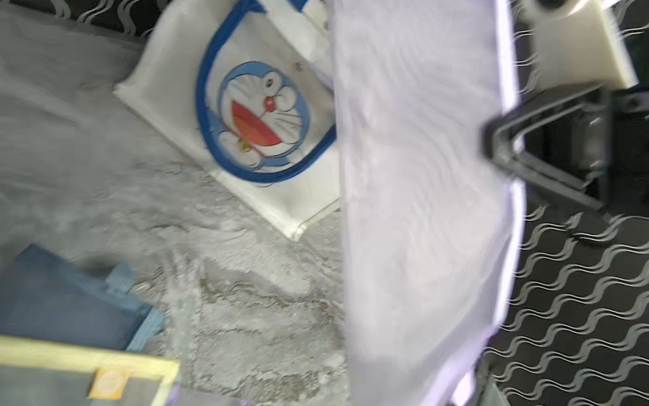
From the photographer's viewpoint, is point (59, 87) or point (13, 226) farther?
point (59, 87)

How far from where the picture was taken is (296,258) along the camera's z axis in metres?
0.464

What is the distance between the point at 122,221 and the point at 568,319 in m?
0.712

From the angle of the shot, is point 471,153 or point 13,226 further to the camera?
point 13,226

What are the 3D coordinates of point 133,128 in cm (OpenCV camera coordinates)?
(-21.9, -8.3, 38.4)

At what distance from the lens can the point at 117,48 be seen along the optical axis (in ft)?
1.318

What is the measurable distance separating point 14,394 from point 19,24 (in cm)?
32.8

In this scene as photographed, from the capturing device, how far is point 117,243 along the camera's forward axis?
1.102 feet

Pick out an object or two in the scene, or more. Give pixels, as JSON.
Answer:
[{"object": "pouch", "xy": [418, 147]}]

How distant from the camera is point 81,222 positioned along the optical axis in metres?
0.324

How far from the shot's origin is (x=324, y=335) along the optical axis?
0.447 m

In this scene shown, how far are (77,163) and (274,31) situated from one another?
23.3cm

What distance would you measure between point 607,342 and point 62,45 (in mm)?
886

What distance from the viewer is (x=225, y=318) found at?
0.375 meters

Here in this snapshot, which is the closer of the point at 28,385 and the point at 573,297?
the point at 28,385

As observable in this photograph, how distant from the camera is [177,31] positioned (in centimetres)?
35.6

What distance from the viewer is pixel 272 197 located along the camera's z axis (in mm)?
456

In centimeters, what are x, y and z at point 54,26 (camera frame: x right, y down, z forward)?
(-29.9, -18.6, 36.7)
